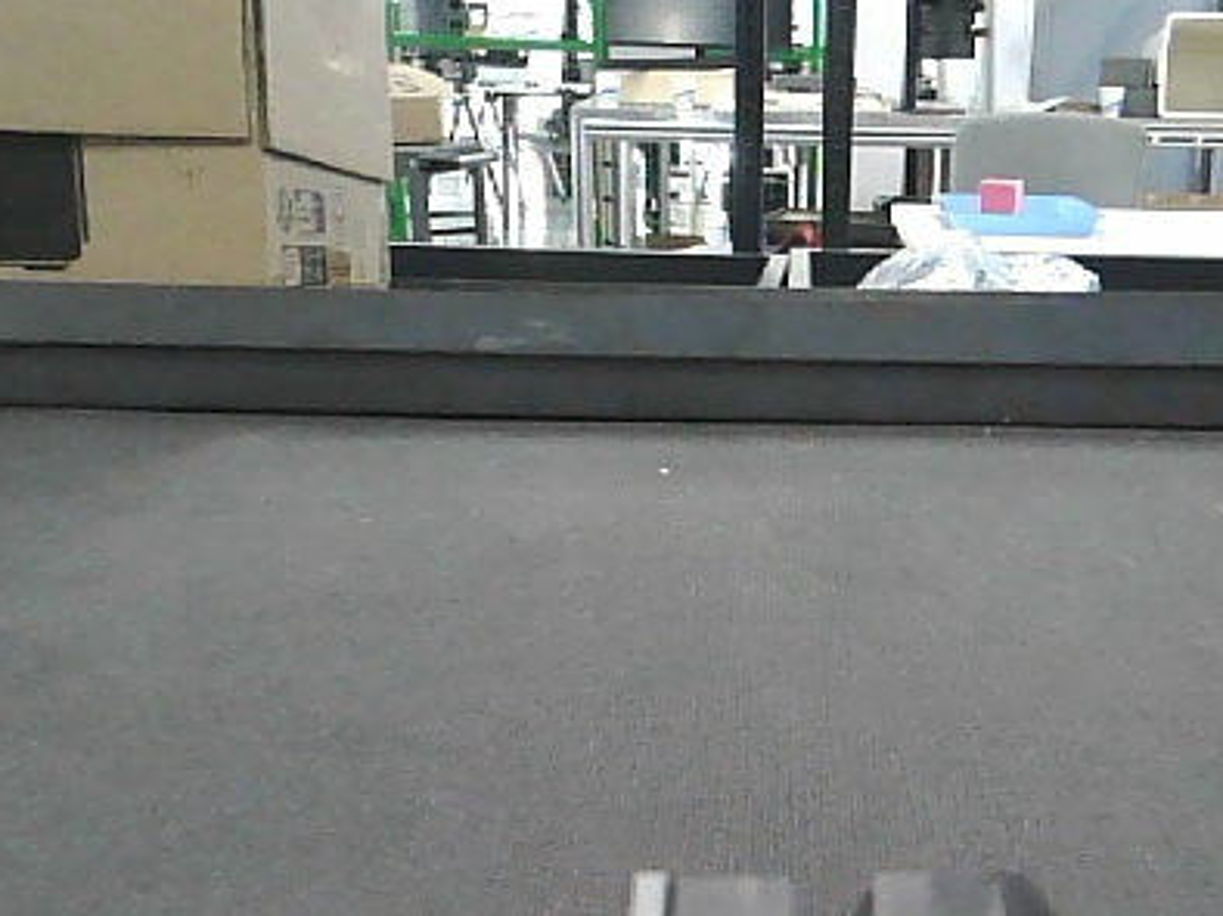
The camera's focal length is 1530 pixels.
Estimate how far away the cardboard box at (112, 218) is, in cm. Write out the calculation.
Real size ≈ 8.2 cm
Edge pixels: (111, 279), (114, 143)
Size in pixels = √((114 − 111)² + (279 − 143)²) = 136 px
Depth = focal length × real size ÷ size in pixels = 1530 × 8.2 ÷ 136 = 92.2 cm
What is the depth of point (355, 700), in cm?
56.8
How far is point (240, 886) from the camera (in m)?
0.446
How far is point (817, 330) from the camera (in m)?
0.940
